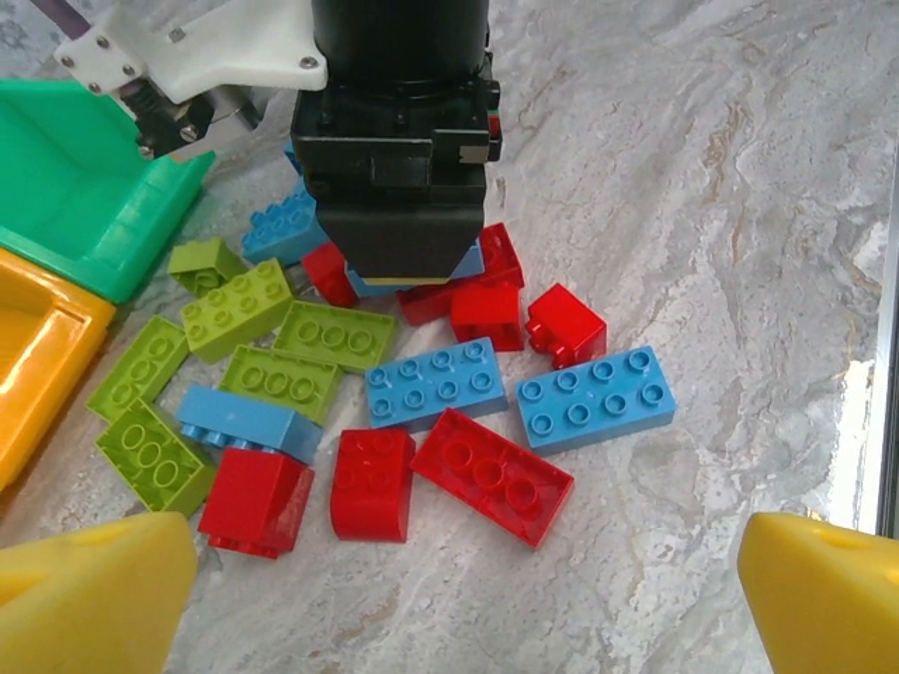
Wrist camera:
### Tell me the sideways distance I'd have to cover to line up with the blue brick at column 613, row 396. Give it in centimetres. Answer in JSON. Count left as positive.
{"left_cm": -6.4}

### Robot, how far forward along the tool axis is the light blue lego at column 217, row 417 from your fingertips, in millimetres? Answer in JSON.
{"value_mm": 150}

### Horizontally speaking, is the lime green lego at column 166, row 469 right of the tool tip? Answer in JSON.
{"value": false}

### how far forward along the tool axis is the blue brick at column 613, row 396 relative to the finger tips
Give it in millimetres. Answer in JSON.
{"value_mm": 133}

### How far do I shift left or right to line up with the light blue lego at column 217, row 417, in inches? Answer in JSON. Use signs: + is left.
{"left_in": 4.6}

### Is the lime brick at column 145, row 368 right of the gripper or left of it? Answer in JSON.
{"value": "left"}

